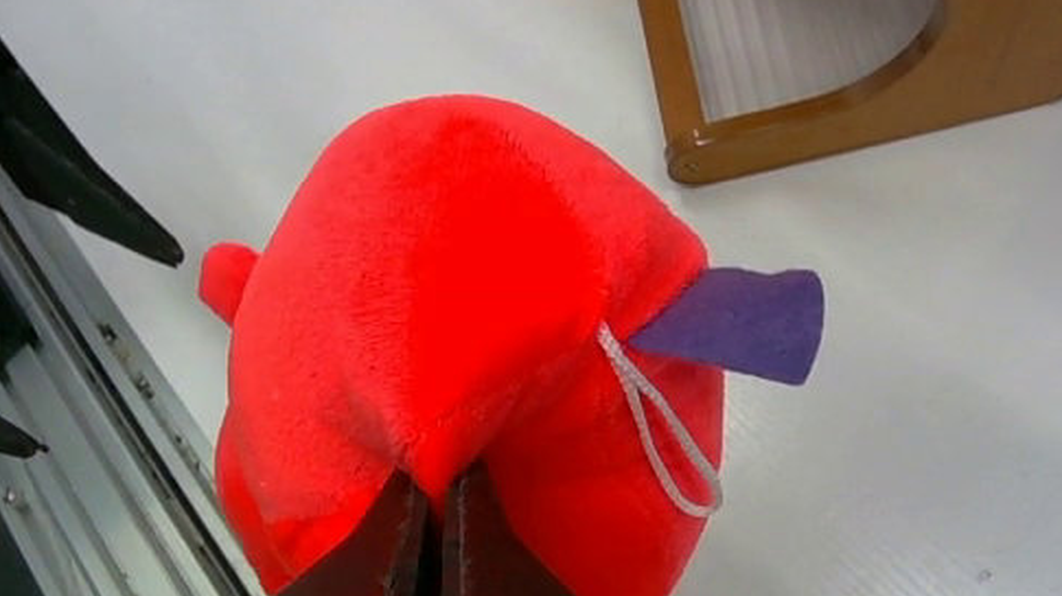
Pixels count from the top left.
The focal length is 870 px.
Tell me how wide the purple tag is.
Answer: roughly 2.4 centimetres
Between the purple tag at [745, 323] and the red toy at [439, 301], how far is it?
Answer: roughly 5.2 centimetres
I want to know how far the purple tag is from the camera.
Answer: roughly 14.6 centimetres
